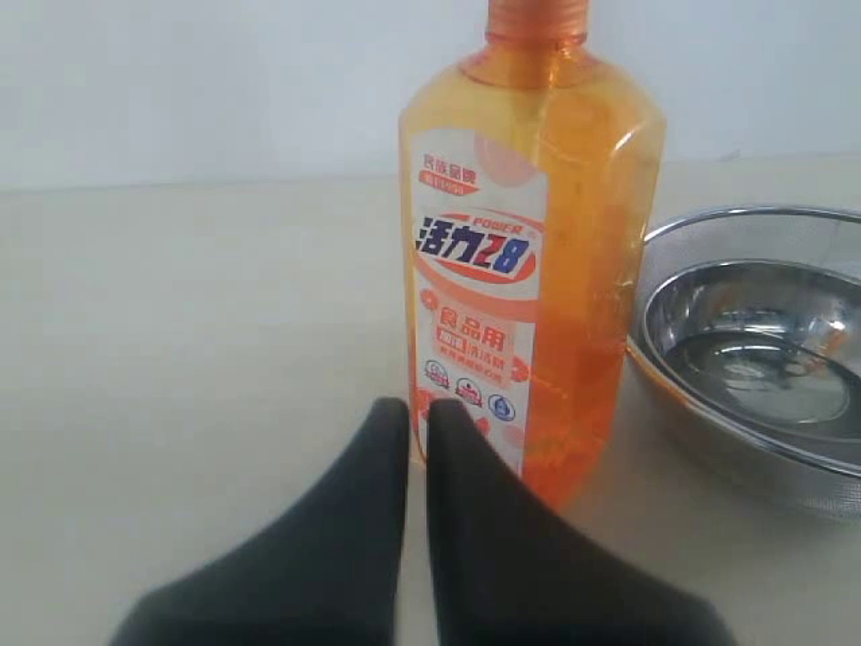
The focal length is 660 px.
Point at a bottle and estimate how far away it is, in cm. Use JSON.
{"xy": [540, 271], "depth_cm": 24.3}
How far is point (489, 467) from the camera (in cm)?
9.1
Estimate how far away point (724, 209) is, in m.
0.416
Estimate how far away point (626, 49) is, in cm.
60.4
